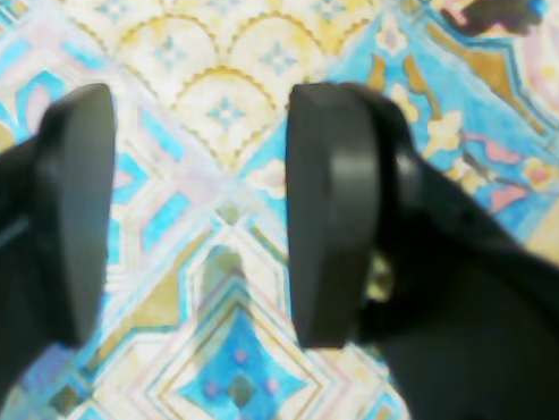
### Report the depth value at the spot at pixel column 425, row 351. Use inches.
3.6 inches.

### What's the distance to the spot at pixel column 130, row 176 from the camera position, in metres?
0.198 metres.

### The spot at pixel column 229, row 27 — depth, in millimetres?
215 millimetres.

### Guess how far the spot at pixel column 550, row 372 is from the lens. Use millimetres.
67 millimetres.

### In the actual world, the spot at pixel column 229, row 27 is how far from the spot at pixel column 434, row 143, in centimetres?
8.3 centimetres.

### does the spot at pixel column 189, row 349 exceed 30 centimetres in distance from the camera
No.

